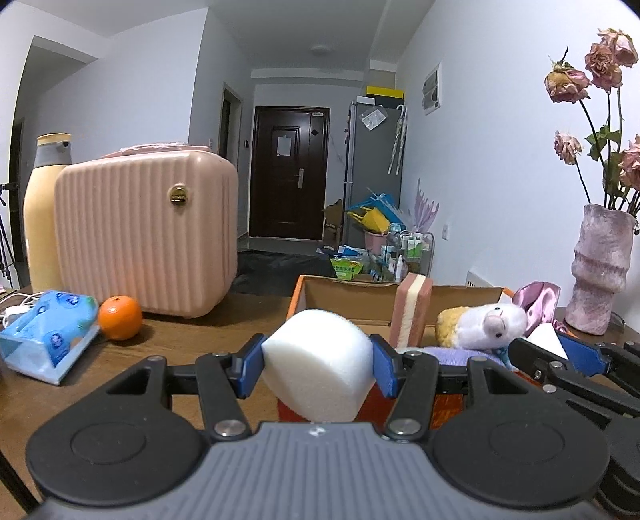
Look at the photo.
In this picture, the orange-red cardboard box at (298, 292) is positioned, with respect to the pink-and-cream sponge, to the left.
Horizontal move in the image needed to bring the orange at (120, 318) to the orange-red cardboard box at (298, 292): right.
Along the image's vertical axis, the pink ribbed case at (144, 236) is displaced from the white foam half-round in this direction: up.
The pink-and-cream sponge is placed, relative to the pink ribbed case at (144, 236), to the right in this shot.
Compared with the pink ribbed case at (144, 236), the white foam half-round sits to the right in the photo.
The way the pink ribbed case at (144, 236) must go, vertically in the frame, to land at the orange at (120, 318) is down.
the white foam half-round is the destination; in depth from the camera, the orange at (120, 318) goes closer
